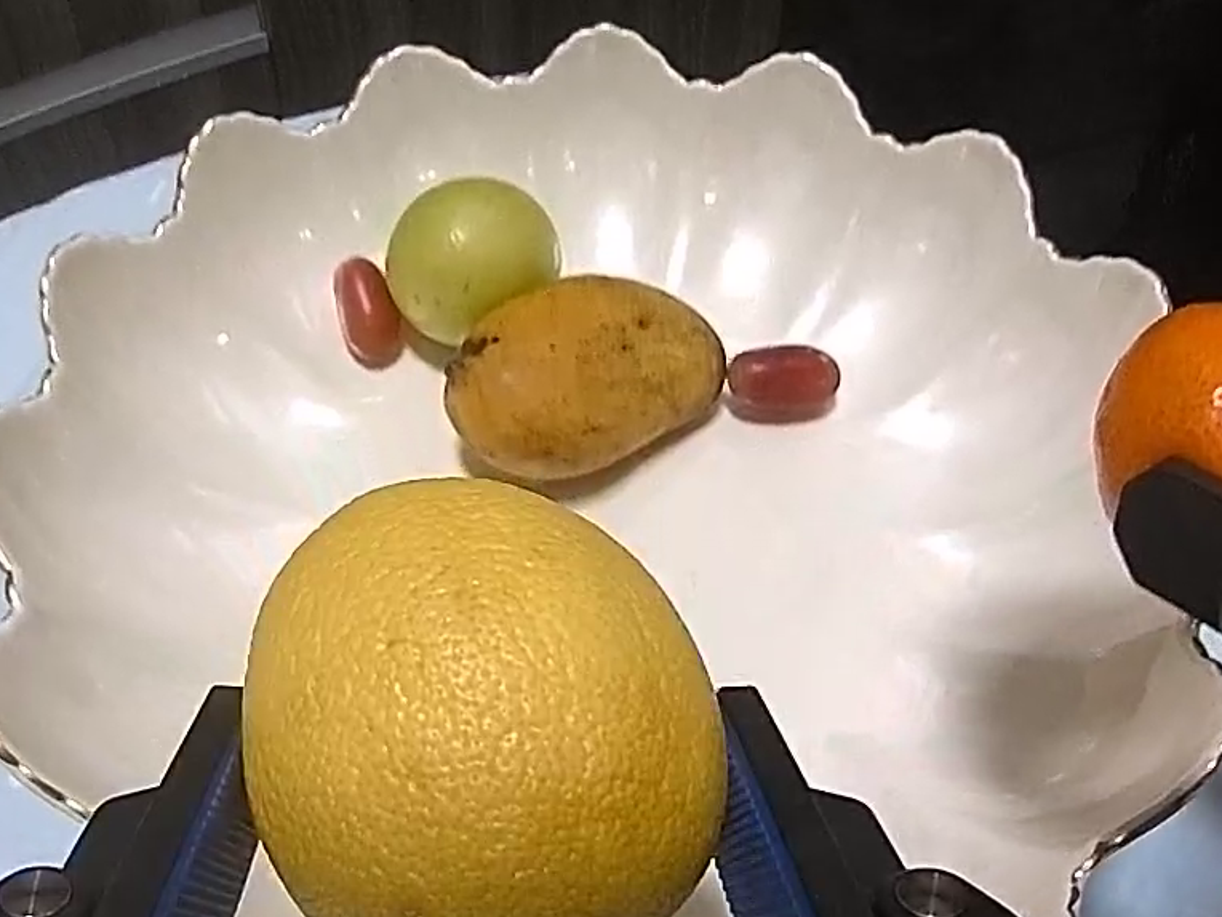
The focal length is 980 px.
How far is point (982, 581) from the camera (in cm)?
22.4
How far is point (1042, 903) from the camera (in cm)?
13.2
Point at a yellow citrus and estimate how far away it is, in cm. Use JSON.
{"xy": [487, 728], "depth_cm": 8.5}
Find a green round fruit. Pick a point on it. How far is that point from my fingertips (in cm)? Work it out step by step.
Where the fingertips would meet: pixel (478, 713), depth ~ 13.1 cm
Green round fruit: pixel (475, 258), depth ~ 25.8 cm
Forward = object depth - fingertip depth = 25.8 - 13.1 = 12.7 cm
Right of the fingertips ~ -0.1 cm
Down from the fingertips ~ -8.8 cm
Total distance = sqrt(forward**2 + right**2 + down**2) = sqrt(12.7**2 + (-0.1)**2 + (-8.8)**2) = 15.5 cm
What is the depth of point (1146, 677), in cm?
16.3
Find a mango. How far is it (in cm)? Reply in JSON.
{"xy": [584, 378], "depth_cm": 23.5}
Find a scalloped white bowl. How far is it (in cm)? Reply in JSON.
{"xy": [893, 264], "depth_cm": 26.6}
